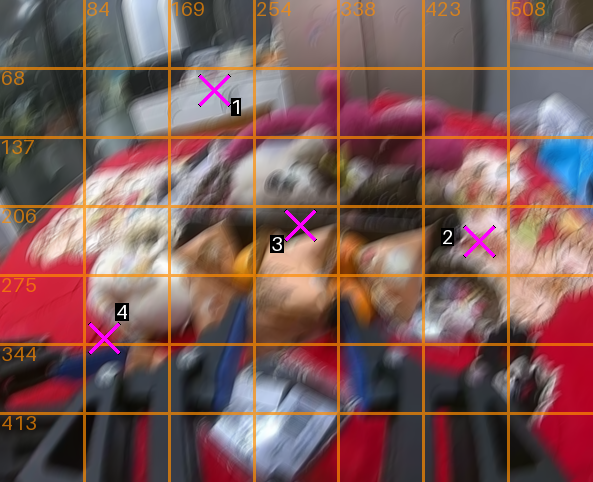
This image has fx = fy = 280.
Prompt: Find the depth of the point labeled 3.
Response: 21.1cm.

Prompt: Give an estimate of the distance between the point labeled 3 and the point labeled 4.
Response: 19.6cm.

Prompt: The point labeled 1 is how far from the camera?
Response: 158.8cm.

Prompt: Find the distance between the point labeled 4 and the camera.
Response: 19.0cm.

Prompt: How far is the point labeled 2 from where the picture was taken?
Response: 20.8cm.

